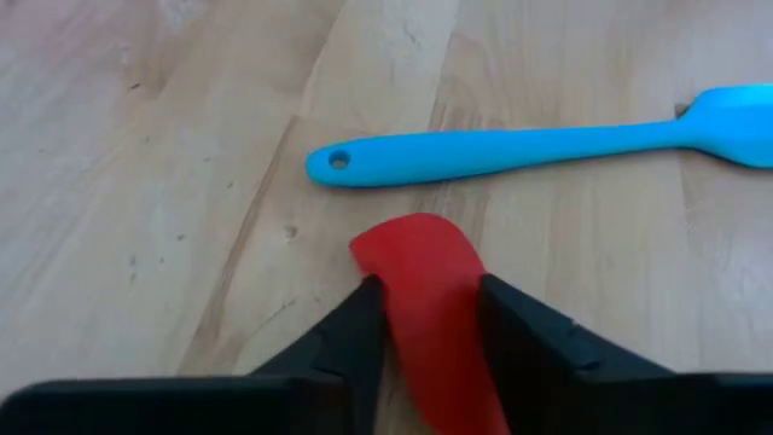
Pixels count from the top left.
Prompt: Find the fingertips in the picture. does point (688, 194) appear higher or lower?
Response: Higher.

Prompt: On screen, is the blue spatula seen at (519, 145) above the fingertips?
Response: Yes.

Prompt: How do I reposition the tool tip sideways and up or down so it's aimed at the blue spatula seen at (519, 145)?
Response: Right: 27 mm and up: 38 mm.

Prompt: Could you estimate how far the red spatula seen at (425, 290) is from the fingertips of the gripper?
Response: 13 mm.

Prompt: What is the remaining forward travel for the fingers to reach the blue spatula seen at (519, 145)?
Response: 15 mm.

